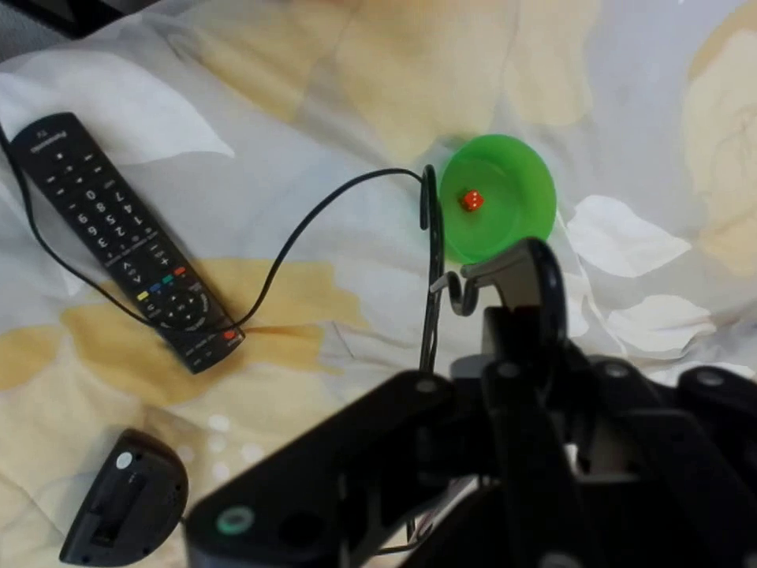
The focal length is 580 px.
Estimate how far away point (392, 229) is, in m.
0.508
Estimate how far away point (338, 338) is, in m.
0.501
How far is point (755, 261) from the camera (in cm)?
69.3
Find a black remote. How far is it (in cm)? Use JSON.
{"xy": [61, 158], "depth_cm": 40.7}
